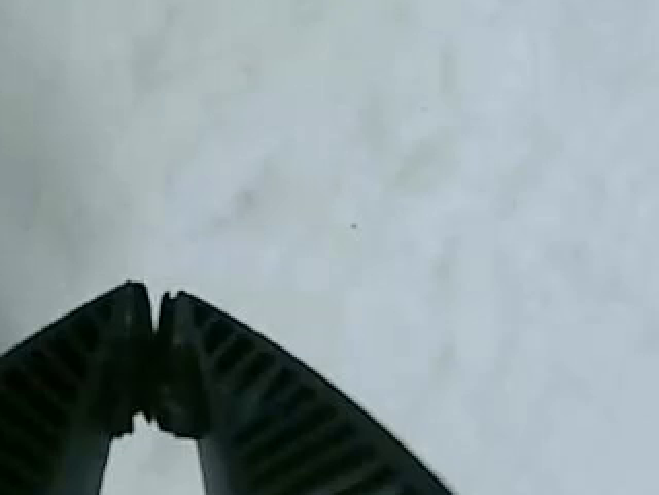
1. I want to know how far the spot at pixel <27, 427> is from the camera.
10.2 centimeters
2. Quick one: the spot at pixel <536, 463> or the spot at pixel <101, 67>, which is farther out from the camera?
the spot at pixel <536, 463>
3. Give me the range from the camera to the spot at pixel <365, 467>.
10.0 centimeters
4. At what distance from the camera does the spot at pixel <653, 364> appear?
24.7 centimeters
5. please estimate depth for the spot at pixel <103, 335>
11.9 centimeters
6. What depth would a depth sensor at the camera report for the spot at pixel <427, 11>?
20.8 centimeters
